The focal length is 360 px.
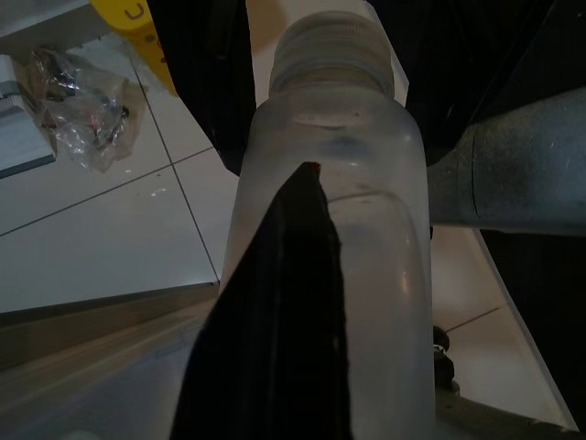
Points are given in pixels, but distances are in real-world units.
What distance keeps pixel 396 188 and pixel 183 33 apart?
0.162 feet

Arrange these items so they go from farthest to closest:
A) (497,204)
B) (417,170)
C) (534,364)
(534,364) → (497,204) → (417,170)

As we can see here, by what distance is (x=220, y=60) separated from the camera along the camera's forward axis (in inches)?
2.64

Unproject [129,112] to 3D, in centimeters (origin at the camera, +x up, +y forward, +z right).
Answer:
(25.1, 79.2, -36.2)

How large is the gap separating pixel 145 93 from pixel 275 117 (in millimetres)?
839

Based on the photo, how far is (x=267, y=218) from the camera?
0.056 m

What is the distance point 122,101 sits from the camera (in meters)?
0.761

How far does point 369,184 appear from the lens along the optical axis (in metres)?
0.074

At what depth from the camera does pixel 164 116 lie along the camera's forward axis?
80.4 centimetres

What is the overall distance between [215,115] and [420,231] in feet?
0.168

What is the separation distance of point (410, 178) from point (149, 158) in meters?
0.809

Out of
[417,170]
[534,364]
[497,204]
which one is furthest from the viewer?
[534,364]

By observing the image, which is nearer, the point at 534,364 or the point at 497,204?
the point at 497,204

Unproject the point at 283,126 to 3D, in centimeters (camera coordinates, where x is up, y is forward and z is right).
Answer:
(2.3, 8.4, -0.3)

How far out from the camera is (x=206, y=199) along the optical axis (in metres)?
0.792

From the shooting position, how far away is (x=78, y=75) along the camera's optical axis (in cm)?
73.0

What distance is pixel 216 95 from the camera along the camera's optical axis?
73 mm

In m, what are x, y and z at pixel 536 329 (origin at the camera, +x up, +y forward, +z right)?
(-0.210, 0.736, 0.493)

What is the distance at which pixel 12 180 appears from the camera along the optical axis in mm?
797

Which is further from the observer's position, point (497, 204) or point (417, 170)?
point (497, 204)

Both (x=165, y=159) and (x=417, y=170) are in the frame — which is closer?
(x=417, y=170)

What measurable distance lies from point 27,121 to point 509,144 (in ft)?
2.963

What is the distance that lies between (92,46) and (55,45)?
0.232 feet
